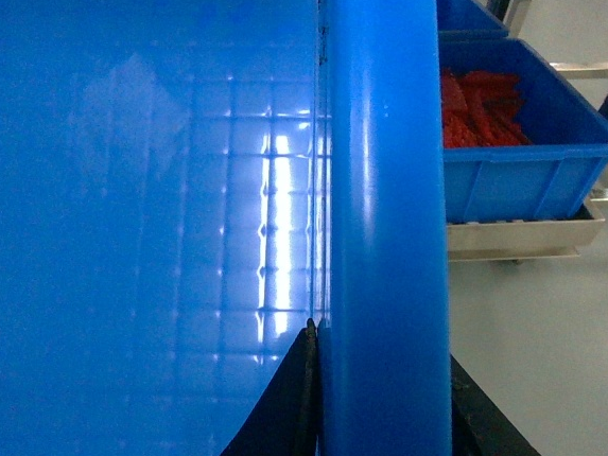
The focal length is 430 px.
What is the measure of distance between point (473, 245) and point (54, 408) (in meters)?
0.78

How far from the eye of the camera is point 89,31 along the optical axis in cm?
25.3

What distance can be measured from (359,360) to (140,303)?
180 mm

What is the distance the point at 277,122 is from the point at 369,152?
6.86 inches

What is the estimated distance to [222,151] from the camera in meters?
0.23

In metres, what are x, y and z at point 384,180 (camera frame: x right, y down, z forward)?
(0.013, -0.007, 0.066)

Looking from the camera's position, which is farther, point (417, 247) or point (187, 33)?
point (187, 33)

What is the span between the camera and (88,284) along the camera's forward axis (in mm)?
220

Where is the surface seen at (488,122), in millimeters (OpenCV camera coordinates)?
(406, -232, 924)

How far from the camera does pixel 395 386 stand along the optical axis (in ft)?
0.20

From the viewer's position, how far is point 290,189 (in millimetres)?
226

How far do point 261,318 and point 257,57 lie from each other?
0.14 meters

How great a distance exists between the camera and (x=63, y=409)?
204 mm

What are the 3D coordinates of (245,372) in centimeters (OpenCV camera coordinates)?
(-2.8, 7.0, 20.4)

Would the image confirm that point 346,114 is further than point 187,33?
No

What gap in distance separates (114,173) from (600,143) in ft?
2.54

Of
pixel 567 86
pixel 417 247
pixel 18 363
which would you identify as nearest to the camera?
pixel 417 247

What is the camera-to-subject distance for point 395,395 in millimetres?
62

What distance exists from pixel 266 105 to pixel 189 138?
0.150 ft

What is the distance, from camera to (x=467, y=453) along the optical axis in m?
0.06

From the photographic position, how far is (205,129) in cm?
23.5

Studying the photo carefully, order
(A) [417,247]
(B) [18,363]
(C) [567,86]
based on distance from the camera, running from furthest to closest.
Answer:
(C) [567,86] > (B) [18,363] > (A) [417,247]
